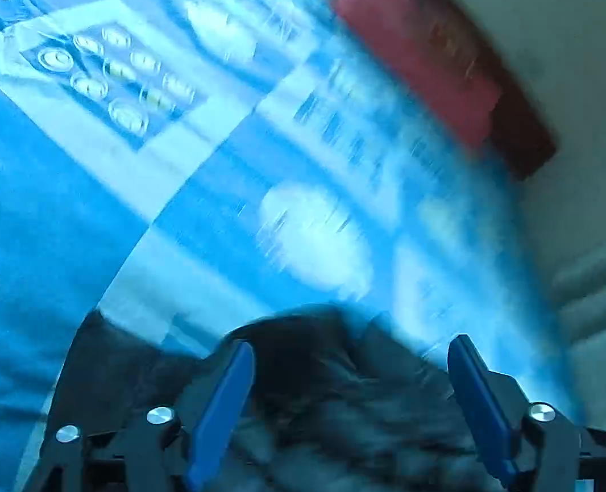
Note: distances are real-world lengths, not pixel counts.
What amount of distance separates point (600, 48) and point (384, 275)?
5.875 feet

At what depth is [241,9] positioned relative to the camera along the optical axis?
1.678 feet

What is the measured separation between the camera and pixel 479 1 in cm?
112.7

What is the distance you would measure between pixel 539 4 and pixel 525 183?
0.95 metres

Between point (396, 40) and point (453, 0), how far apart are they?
1.713 feet

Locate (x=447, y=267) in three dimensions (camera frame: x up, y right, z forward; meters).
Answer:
(-0.034, 0.228, 0.518)

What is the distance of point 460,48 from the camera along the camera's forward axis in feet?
3.42

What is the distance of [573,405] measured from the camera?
0.68m

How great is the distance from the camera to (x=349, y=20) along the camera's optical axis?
957 millimetres

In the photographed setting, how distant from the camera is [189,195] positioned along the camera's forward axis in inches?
10.19

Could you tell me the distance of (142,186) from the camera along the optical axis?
0.23m

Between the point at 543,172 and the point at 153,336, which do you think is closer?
the point at 153,336

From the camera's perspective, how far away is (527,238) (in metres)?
1.22

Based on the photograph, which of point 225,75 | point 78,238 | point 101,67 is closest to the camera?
point 78,238

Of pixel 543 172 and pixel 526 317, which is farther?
pixel 543 172

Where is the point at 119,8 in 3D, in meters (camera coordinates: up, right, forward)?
(0.281, -0.232, 0.302)

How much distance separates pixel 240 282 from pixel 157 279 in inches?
2.59

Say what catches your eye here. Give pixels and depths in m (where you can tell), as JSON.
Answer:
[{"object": "red pillow", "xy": [415, 46], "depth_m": 1.017}, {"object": "blue patterned bedspread", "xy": [63, 194], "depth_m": 0.184}, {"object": "dark wooden headboard", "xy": [523, 142], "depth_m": 1.438}, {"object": "black quilted puffer jacket", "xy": [358, 489]}]
